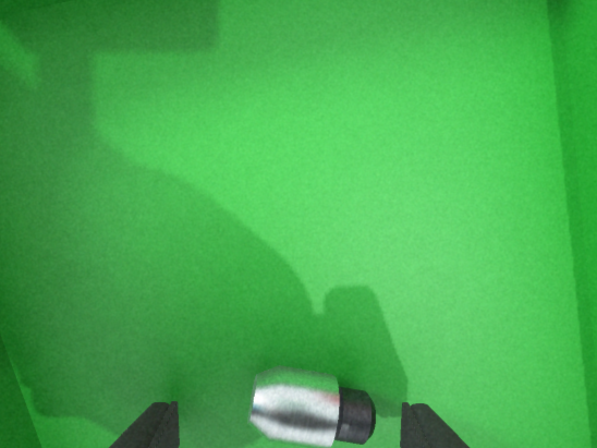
**Question:** Tell me the distance from the camera to the plug at (308, 409). (Unit: meters) Tell me briefly.
**Answer:** Its depth is about 0.114 m.

**Question:** Let me know the depth of the spot at (413, 213). (Unit: meters) Tell me briefly.
**Answer:** About 0.129 m.

**Question:** What's the distance between the tray at (285, 209) and the spot at (242, 103) (meters)? Tell me briefly.
**Answer:** roughly 0.037 m

